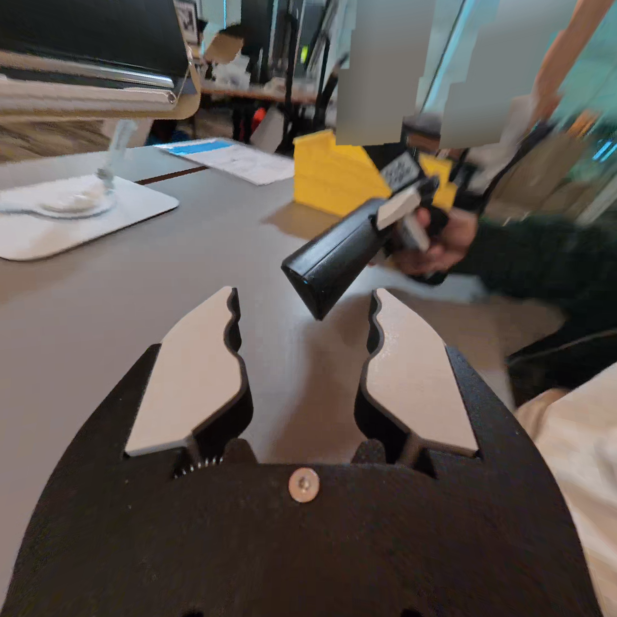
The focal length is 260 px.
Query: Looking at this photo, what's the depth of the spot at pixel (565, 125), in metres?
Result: 4.038 metres.
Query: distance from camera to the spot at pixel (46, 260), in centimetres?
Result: Roughly 27.0 centimetres from the viewpoint.
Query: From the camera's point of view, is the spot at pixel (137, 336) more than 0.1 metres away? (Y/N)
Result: Y
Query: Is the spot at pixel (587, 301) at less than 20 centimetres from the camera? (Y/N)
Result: N
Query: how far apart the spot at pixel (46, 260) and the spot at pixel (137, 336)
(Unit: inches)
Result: Roughly 6.0 inches.
